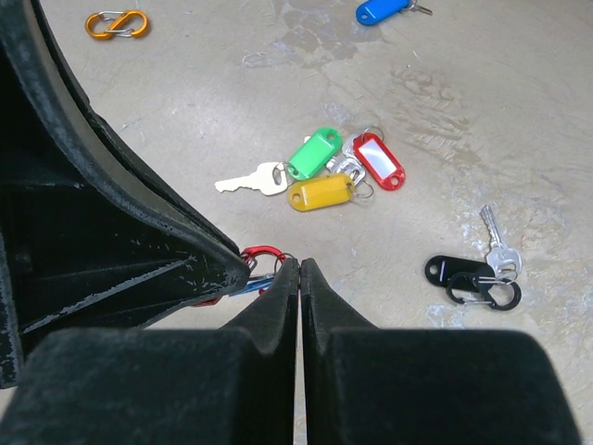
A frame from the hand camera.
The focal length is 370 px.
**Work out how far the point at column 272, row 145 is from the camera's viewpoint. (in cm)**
about 27.8 centimeters

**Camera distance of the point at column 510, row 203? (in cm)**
about 26.8 centimeters

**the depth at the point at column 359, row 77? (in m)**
about 0.288 meters

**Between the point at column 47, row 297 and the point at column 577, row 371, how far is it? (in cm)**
about 30.7 centimeters

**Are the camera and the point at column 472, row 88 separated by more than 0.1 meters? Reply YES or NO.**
YES

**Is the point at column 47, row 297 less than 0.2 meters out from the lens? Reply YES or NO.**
YES

